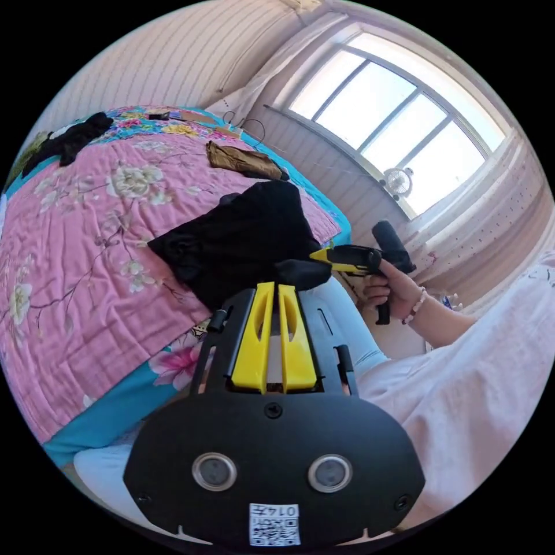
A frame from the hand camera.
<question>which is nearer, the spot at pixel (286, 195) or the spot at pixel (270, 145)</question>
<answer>The spot at pixel (286, 195) is nearer the lens.</answer>
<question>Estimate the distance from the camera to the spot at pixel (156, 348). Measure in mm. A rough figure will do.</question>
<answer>I'd say 190 mm.</answer>
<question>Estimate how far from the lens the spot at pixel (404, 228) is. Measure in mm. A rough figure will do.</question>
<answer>The spot at pixel (404, 228) sits about 1142 mm away.</answer>
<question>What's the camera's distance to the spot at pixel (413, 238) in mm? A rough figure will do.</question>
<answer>About 1081 mm from the camera.</answer>
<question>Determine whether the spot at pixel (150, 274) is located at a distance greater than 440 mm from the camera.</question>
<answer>No</answer>
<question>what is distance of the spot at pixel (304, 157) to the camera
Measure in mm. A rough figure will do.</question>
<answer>The spot at pixel (304, 157) sits about 1383 mm away.</answer>
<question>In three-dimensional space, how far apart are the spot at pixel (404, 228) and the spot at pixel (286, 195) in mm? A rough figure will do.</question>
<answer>Estimated: 1414 mm.</answer>
